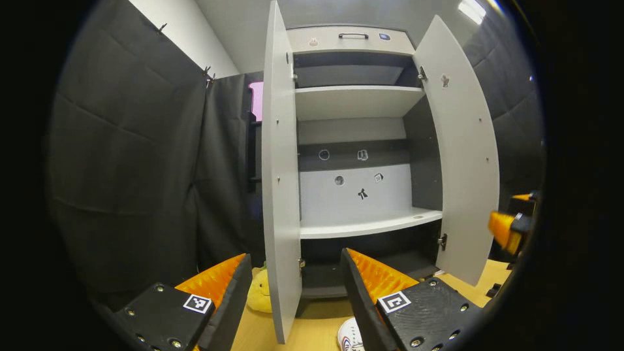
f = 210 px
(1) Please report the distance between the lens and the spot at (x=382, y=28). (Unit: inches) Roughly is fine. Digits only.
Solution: 21
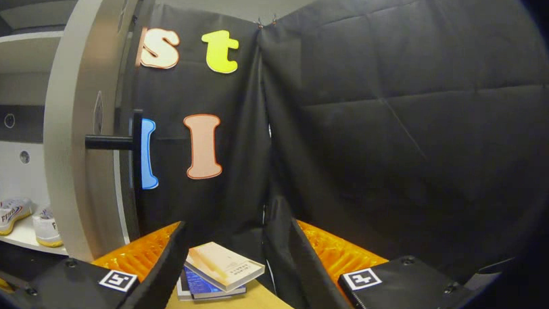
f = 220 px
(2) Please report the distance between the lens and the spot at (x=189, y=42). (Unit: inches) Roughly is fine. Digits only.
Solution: 33
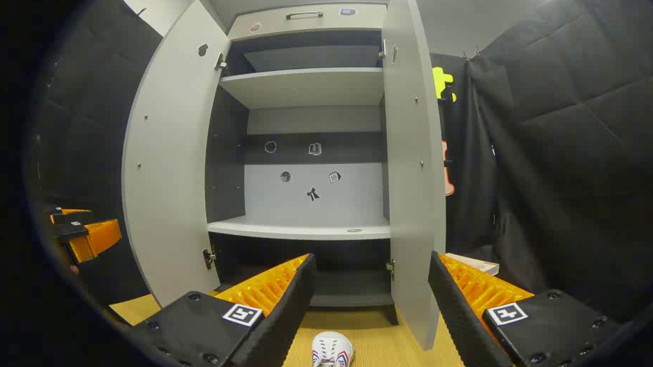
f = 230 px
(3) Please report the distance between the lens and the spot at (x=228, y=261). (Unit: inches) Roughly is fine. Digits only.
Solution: 24
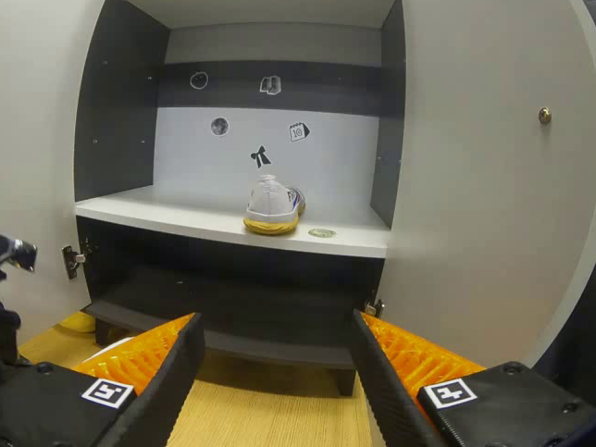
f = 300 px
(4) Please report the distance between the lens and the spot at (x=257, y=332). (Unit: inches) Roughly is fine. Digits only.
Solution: 17
